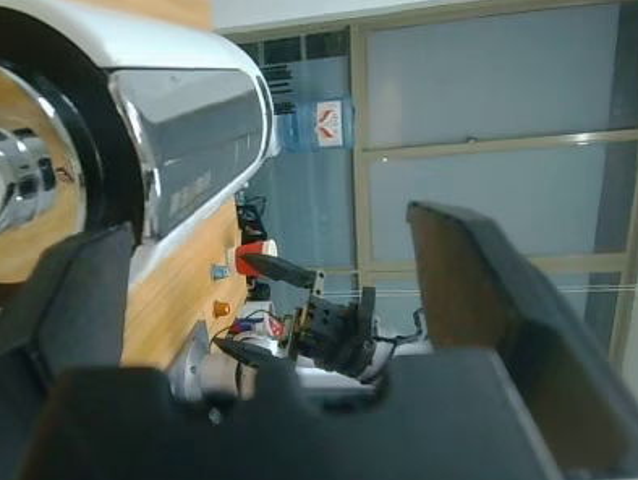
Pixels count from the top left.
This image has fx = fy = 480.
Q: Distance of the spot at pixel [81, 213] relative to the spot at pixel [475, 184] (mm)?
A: 2448
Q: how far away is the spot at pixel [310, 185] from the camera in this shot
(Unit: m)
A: 2.504
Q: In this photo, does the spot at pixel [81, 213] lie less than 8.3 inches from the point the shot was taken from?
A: yep
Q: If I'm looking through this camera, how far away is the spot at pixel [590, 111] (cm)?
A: 230.2
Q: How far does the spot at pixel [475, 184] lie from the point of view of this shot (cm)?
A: 243.0
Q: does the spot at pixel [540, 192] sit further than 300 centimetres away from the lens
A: nope
